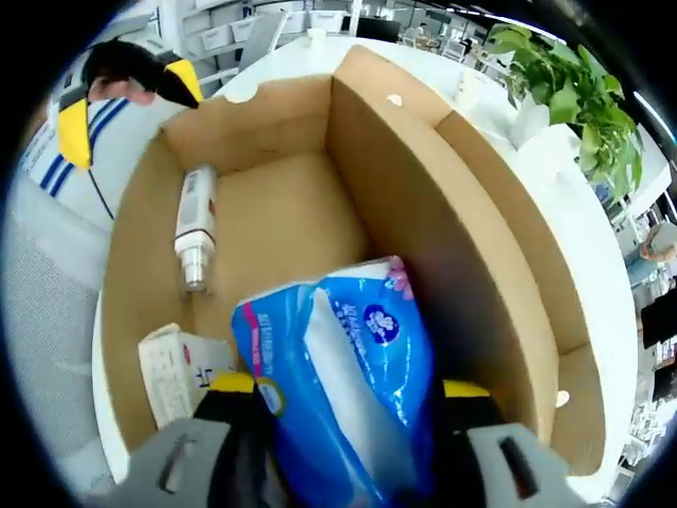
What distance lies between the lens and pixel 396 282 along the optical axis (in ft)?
0.359

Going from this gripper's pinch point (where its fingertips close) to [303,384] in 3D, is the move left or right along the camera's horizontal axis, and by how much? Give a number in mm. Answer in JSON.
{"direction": "left", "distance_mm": 28}

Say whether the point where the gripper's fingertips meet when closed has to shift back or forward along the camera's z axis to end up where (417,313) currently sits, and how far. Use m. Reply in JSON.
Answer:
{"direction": "back", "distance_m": 0.028}

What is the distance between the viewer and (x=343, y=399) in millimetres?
76

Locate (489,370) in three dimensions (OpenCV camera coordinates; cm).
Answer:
(6.1, 4.2, 7.6)

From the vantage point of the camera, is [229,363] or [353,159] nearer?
[229,363]

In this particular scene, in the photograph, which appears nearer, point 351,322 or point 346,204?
point 351,322

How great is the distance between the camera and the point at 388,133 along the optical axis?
0.102 metres

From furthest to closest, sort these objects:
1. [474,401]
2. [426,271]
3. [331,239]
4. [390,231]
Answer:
[331,239] → [390,231] → [426,271] → [474,401]

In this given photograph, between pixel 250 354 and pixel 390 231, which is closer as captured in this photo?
pixel 250 354

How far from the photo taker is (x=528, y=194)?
15.1cm

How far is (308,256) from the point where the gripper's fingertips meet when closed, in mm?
85

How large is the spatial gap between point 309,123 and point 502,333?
0.210m

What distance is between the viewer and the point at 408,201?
10.7cm

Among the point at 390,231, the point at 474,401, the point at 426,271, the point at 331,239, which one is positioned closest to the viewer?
the point at 474,401

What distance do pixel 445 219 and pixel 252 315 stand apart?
0.095 meters

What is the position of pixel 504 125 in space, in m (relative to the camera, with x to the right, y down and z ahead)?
(0.374, -0.354, 0.349)

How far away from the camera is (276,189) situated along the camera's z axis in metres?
0.182

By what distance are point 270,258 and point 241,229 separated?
39 millimetres

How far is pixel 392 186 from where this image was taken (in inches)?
4.56

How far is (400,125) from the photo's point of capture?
11.1 cm

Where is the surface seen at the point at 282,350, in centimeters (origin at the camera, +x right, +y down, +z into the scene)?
(-2.6, 3.1, 8.3)

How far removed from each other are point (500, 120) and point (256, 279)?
0.632 m

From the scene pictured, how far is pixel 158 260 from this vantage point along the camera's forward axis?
0.341ft

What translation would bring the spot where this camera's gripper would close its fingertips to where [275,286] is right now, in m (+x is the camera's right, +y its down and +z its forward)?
(-0.062, -0.046, 0.021)

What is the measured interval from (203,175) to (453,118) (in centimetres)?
27.3

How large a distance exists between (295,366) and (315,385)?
11 millimetres
